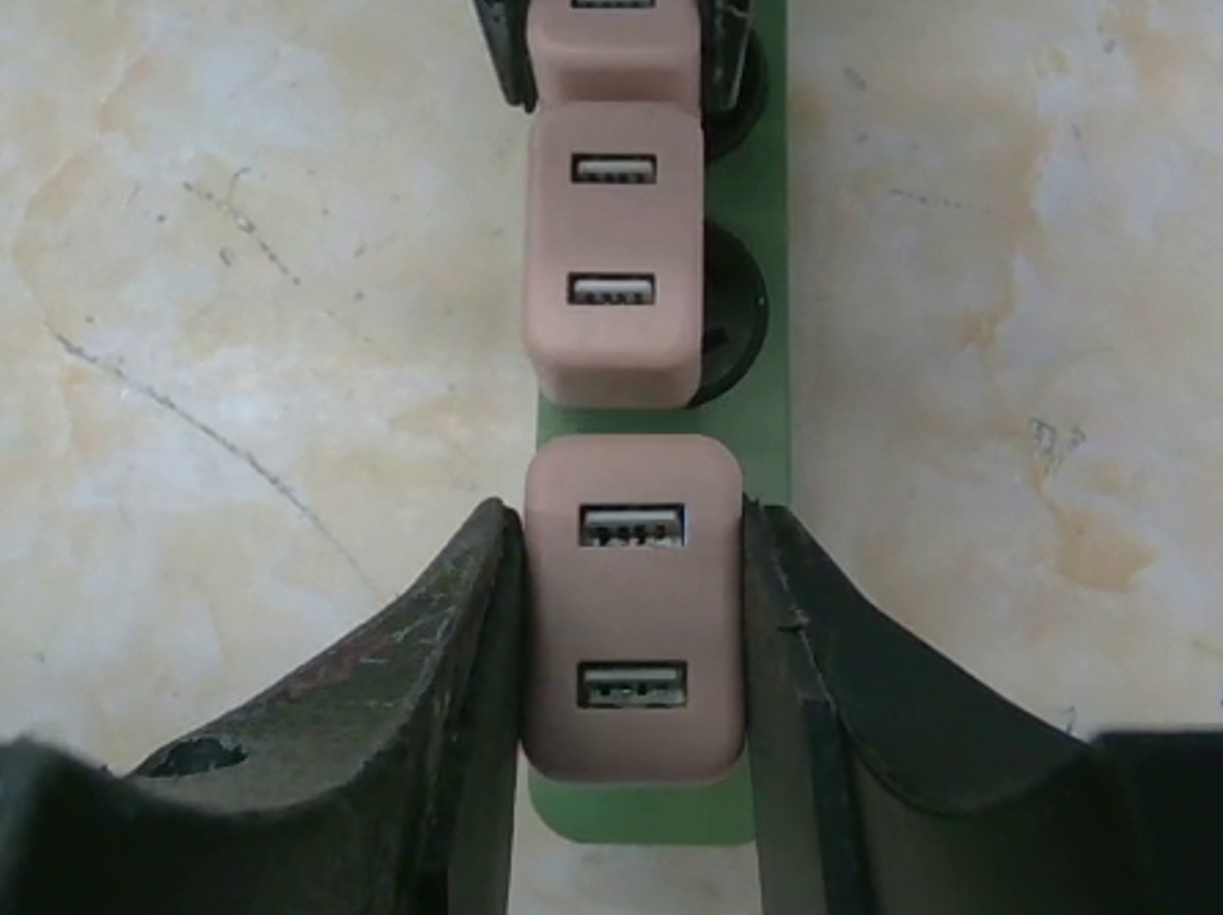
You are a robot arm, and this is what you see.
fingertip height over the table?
9.0 centimeters
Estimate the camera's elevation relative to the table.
24.1 centimeters
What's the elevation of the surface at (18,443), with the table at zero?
0.0 centimeters
